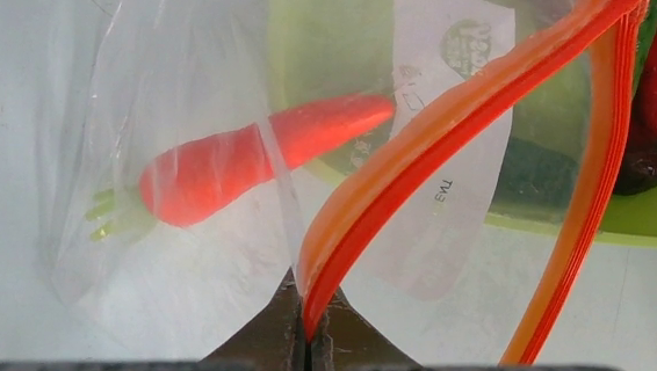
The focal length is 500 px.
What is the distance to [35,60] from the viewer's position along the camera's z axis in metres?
0.297

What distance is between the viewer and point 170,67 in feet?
1.045

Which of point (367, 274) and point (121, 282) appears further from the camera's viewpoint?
point (367, 274)

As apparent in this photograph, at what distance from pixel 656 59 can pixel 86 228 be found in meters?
0.426

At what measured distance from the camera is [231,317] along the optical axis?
1.118ft

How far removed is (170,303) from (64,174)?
4.17 inches

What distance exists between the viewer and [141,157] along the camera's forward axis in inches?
12.48

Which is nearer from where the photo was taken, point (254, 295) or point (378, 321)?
point (254, 295)

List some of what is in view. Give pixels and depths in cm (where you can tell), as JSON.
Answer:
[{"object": "maroon ball", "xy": [649, 165], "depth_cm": 38.0}, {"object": "carrot", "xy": [240, 165]}, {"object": "zip-top bag", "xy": [171, 72], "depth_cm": 31.9}, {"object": "zipper", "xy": [454, 119]}]

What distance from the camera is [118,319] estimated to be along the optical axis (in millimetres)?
320

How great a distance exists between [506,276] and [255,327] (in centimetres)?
34.2

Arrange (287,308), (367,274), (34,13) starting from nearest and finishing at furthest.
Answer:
(287,308), (34,13), (367,274)

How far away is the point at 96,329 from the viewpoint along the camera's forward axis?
0.317 metres

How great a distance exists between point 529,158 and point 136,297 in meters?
0.284

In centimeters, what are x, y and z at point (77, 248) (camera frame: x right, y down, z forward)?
(-16.0, 4.0, 31.0)

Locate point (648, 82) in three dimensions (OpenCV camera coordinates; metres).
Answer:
(0.246, -0.079, 0.392)

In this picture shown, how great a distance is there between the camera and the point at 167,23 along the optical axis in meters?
0.316

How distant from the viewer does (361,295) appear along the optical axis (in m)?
0.367
